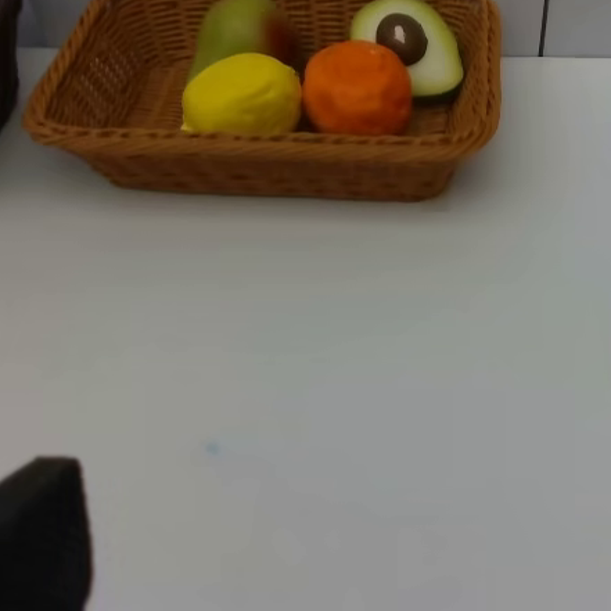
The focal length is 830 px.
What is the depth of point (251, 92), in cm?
52.8
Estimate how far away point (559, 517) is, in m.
0.405
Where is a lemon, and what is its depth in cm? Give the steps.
Pixel: (248, 94)
Endpoints: (183, 93), (301, 93)
Apparent size = 301 - 183 = 118 px
Physical size ≈ 7.6 cm
Distance from the camera = focal length · physical size / apparent size = 830 · 7.6 / 118 = 53.5 cm
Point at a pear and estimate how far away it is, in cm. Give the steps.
Pixel: (245, 22)
Endpoints: (197, 39), (289, 24)
Apparent size = √((289 - 197)² + (39 - 24)²) = 93 px
Physical size ≈ 6.4 cm
Distance from the camera = focal length · physical size / apparent size = 830 · 6.4 / 93 = 57.1 cm
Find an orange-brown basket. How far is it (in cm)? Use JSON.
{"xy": [107, 104], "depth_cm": 59.4}
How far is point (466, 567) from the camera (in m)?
0.389
